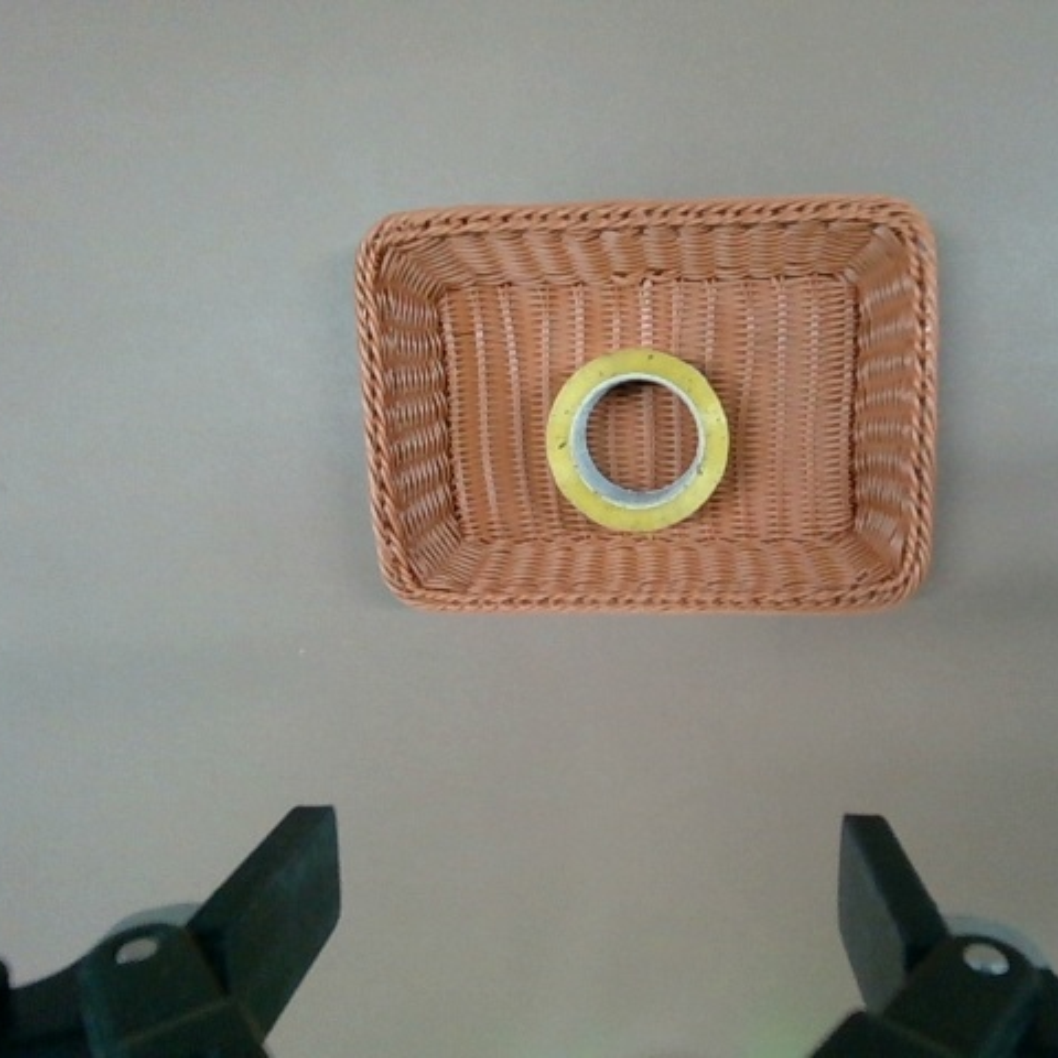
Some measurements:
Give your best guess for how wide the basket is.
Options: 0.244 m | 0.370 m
0.244 m
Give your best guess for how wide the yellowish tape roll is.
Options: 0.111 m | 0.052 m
0.111 m
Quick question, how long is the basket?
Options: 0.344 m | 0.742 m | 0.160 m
0.344 m
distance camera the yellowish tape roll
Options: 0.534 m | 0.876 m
0.534 m
